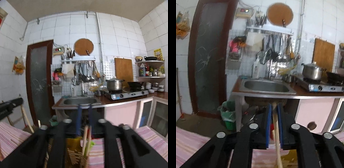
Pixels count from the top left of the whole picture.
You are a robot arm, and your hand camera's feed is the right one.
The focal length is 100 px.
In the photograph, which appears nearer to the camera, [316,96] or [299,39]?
[316,96]

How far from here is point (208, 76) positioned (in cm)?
139.4

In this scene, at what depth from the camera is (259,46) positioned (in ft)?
3.928

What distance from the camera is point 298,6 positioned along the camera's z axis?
1.160 metres

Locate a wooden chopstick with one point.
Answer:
(277, 135)

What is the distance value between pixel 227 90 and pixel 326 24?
1860mm

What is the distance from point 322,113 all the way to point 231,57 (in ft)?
4.214

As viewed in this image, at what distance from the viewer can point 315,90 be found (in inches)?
38.21

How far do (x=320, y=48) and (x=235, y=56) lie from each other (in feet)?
4.062

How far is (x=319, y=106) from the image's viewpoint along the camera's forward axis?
1038 mm

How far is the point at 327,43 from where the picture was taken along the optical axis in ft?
4.387

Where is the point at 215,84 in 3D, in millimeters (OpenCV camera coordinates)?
(-651, 15, 1433)

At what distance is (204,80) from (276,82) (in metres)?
1.035

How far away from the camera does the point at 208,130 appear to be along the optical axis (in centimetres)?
127.7

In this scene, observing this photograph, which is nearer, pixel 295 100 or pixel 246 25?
pixel 295 100

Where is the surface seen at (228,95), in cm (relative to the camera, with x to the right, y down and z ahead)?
(-45.4, 16.7, 146.5)

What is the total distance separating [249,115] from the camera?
4.356 feet

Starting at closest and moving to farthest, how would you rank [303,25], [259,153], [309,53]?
[259,153], [303,25], [309,53]
